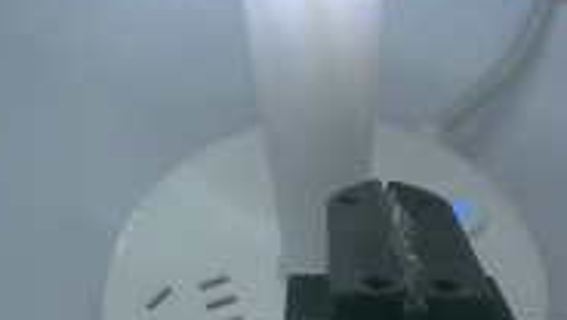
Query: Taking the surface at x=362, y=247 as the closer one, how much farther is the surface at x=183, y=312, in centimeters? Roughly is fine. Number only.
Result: 8
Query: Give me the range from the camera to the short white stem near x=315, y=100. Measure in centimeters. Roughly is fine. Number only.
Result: 12
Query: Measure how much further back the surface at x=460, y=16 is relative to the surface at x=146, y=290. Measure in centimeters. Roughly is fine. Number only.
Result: 12
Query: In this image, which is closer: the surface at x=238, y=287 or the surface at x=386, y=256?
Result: surface at x=386, y=256
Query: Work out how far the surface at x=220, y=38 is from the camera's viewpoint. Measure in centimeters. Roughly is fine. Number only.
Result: 29
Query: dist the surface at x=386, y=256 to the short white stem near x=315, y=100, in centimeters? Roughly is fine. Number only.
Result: 4
